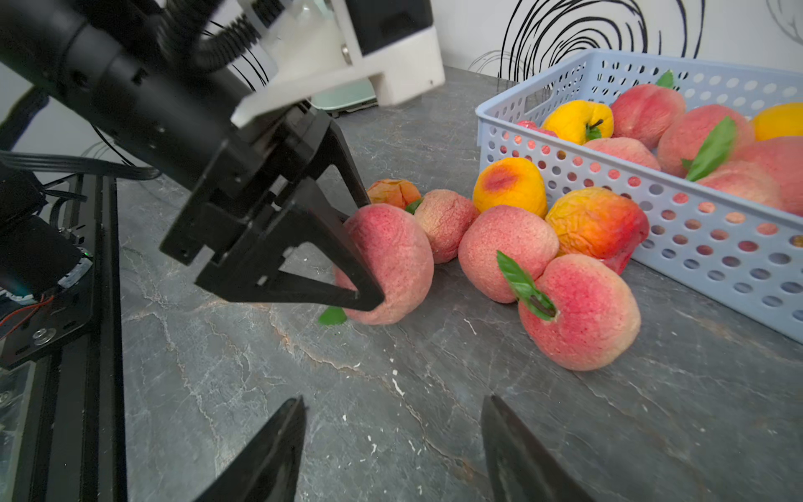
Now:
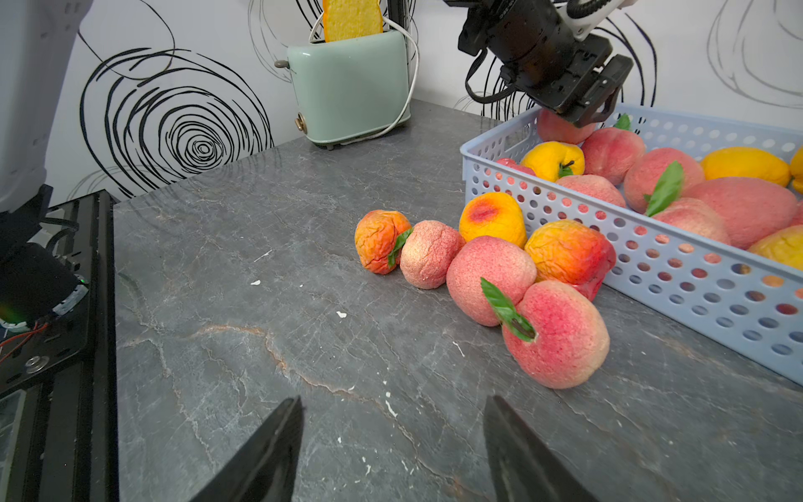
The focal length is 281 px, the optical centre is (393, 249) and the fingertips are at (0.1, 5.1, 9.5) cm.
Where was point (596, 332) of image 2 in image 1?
[627, 311]
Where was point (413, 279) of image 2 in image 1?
[421, 252]
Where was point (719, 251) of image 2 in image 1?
[776, 220]
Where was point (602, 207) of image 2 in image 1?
[636, 172]
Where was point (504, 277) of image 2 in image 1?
[523, 250]
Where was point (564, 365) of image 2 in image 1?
[588, 346]
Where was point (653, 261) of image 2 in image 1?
[693, 233]
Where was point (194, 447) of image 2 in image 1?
[198, 421]
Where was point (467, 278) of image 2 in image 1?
[482, 251]
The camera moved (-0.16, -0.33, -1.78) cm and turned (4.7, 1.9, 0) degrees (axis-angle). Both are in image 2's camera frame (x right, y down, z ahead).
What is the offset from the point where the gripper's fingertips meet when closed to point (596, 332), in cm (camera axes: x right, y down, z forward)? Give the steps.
Match in image 1: (627, 311)
Lens distortion: small
Corrected for the turn = (627, 311) rotated by (-4.7, -1.9, 0) degrees = (616, 334)
Shift in x = 616 - 596 = 20 px
Pixels from centre = 616 - 393 = 223 px
Depth = (focal length * move right - pixels from centre * move ahead) / shift = (281 * (-0.16) - 223 * (-1.78)) / 20 = (-44.96 - (-396.94)) / 20 = 351.98 / 20 = 17.6 cm
Right of the camera ~ 12.8 cm
Down from the camera ~ 4.8 cm
Offset = (right, down, depth) - fingertips = (12.8, 4.8, 17.6) - (0.1, 5.1, 9.5) = (12.7, -0.3, 8.1) cm
Between the fingers? no
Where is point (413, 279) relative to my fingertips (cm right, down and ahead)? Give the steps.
Match in image 1: (421, 252)
Lens distortion: small
Corrected for the turn = (421, 252) rotated by (-4.7, -1.9, 0) degrees = (412, 275)
Shift in y = 275 - 279 = -4 px, too small to triangulate
Depth ~ 27.5 cm
Right of the camera ~ 2.0 cm
Down from the camera ~ 2.7 cm
Offset = (right, down, depth) - fingertips = (2.0, 2.7, 27.5) - (0.1, 5.1, 9.5) = (1.9, -2.4, 18.0) cm
Between the fingers? no
